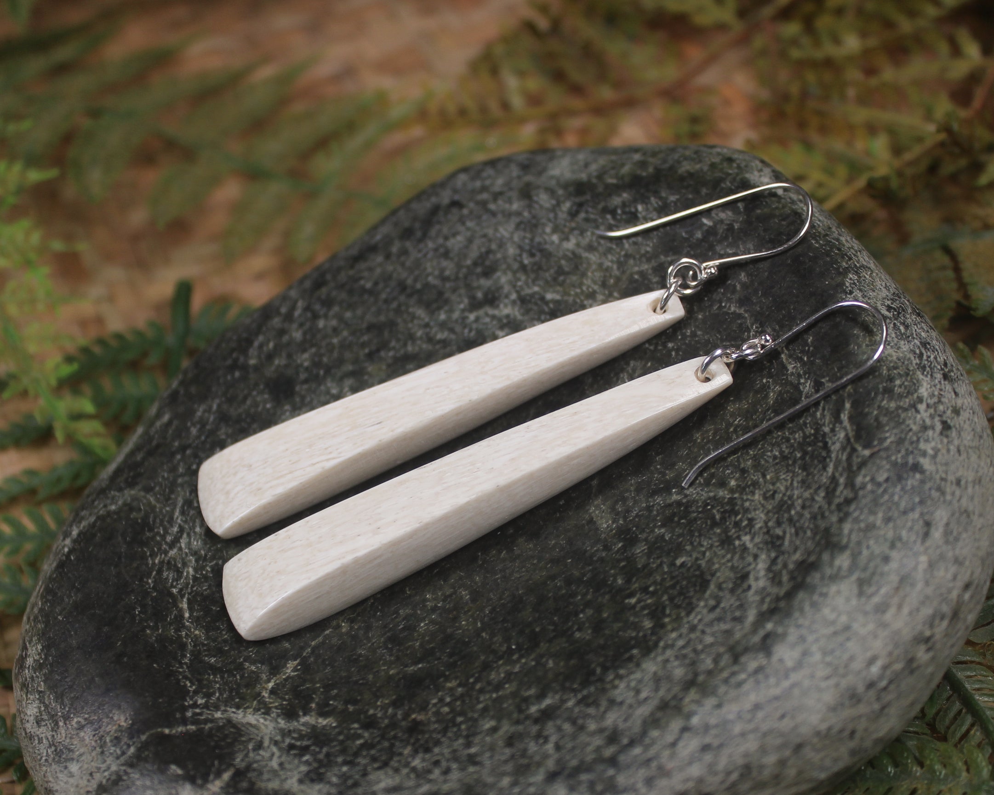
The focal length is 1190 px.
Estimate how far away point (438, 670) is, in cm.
10.7
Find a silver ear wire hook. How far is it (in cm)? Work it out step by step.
Location: (704, 271)
Edges: (596, 234), (811, 204)
Span in pixels = √((811 - 596)² + (234 - 204)²) = 217 px
Real span ≈ 2.2 cm
Depth = focal length × real span / span in pixels = 1190 × 2.2 / 217 = 12.1 cm
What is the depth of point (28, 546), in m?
0.131
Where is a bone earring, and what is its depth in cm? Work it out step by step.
Location: (476, 490)
Edges: (228, 604), (874, 311)
Span in pixels = √((874 - 228)² + (604 - 311)²) = 709 px
Real span ≈ 6.6 cm
Depth = focal length × real span / span in pixels = 1190 × 6.6 / 709 = 11.1 cm
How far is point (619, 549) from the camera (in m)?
0.110
